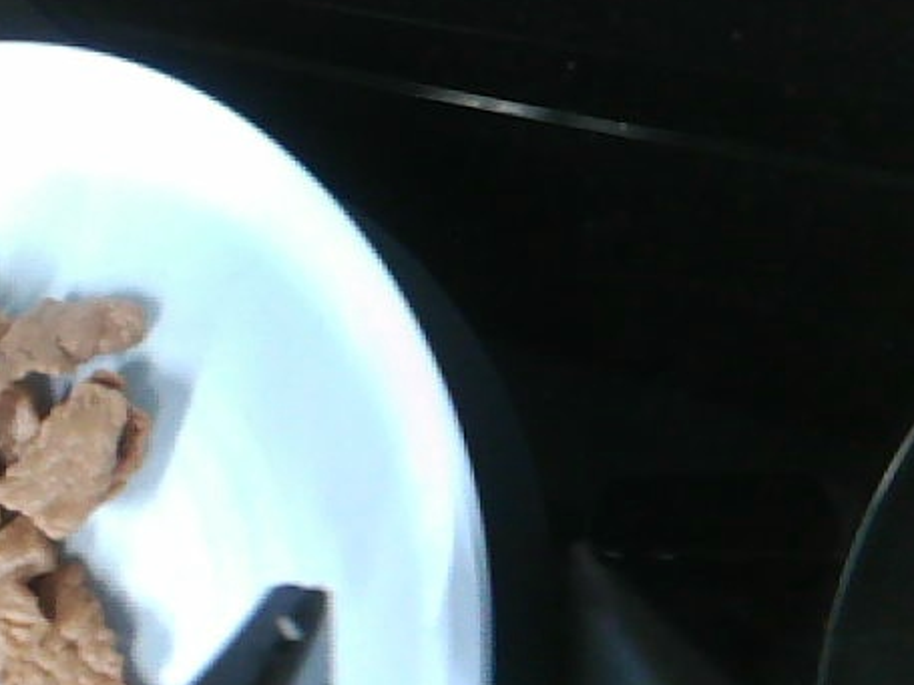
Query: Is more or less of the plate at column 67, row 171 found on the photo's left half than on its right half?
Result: more
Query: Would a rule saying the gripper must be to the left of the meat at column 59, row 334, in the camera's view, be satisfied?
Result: no
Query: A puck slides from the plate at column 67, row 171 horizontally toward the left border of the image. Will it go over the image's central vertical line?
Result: no
